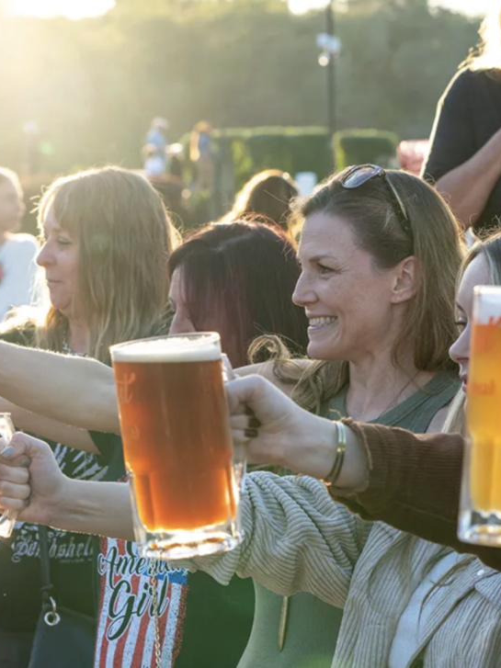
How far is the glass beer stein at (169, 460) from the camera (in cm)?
178.2
